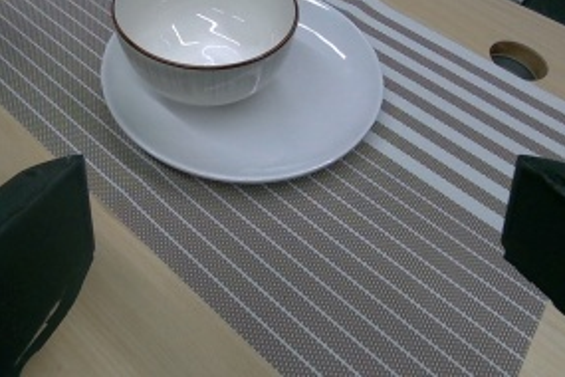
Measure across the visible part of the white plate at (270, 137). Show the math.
Actual size ≈ 19.1 cm
Opposite edges: (122, 127), (380, 64)
Size in the image = √((380 − 122)² + (127 − 64)²) = 266 px
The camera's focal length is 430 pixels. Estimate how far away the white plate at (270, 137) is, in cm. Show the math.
Depth = focal length × actual size ÷ size in the image = 430 × 19.1 ÷ 266 = 30.9 cm
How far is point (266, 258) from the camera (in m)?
0.246
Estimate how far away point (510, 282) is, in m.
0.249
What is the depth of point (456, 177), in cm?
29.0
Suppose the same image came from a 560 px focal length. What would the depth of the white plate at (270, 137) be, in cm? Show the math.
Depth = focal length × actual size ÷ size in the image = 560 × 19.1 ÷ 266 = 40.2 cm
